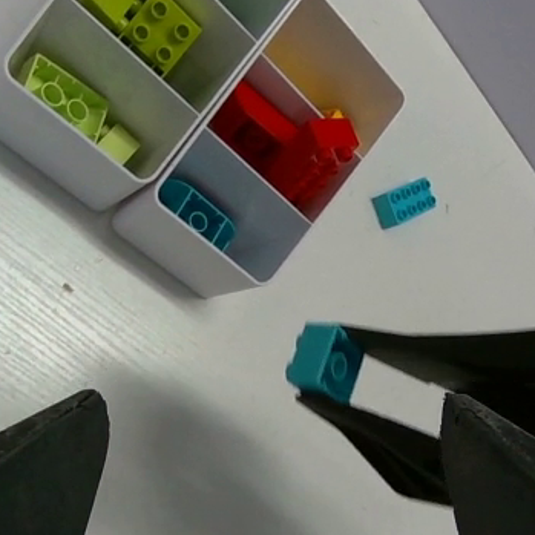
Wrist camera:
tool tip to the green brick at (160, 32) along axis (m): 0.261
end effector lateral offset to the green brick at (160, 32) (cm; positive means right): -7.1
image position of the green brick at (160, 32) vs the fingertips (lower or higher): higher
